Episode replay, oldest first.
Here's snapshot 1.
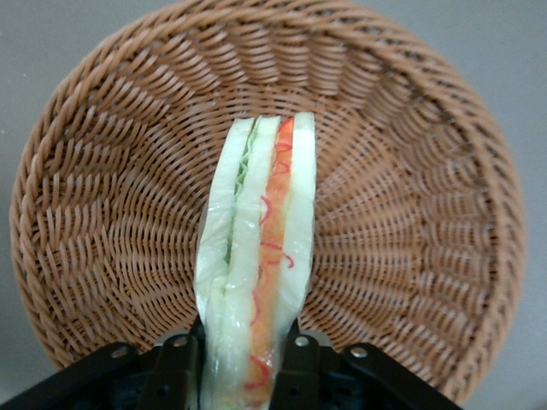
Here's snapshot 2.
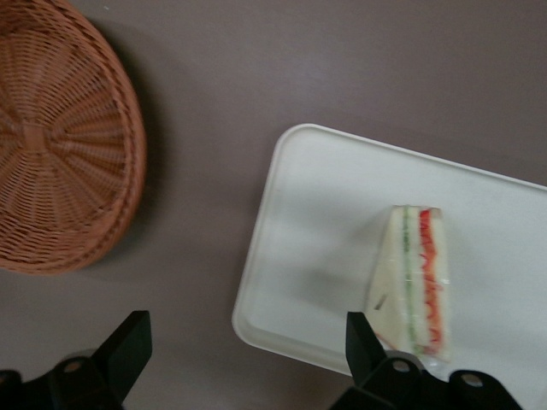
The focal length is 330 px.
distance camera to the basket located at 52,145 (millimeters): 368
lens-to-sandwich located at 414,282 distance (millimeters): 298
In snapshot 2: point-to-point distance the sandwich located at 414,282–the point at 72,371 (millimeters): 272
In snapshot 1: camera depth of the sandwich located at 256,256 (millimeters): 137
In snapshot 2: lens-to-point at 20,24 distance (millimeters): 334
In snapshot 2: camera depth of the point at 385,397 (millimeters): 87
